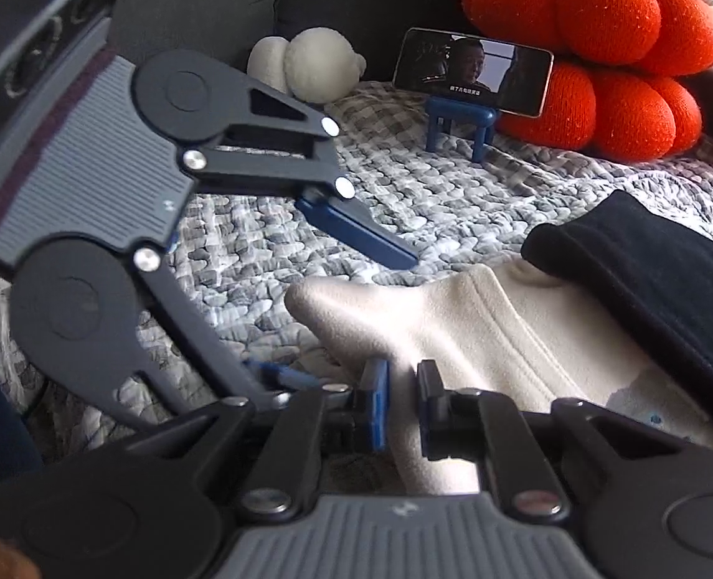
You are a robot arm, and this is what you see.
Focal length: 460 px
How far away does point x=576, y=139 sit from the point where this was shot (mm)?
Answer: 441
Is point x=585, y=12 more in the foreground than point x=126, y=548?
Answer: No
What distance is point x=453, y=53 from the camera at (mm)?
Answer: 436
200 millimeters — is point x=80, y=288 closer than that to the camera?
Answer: Yes
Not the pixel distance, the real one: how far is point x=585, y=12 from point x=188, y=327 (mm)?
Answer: 477
